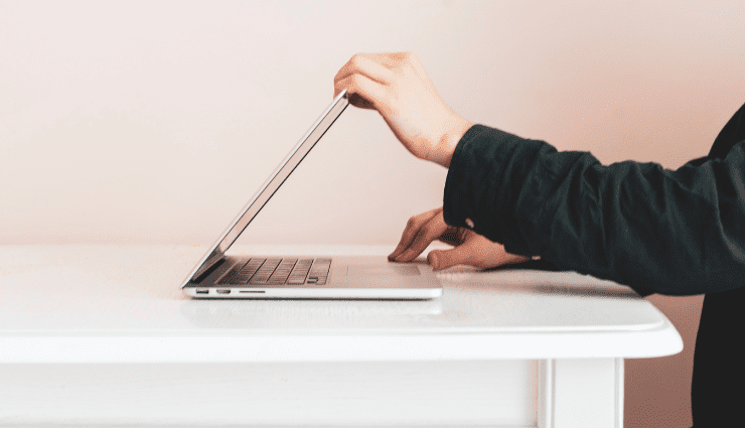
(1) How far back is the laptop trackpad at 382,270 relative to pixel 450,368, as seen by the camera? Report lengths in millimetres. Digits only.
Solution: 125
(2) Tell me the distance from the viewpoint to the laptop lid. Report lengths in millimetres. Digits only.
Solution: 641
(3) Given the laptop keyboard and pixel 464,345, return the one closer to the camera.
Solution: pixel 464,345
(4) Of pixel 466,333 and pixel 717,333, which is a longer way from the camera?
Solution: pixel 717,333
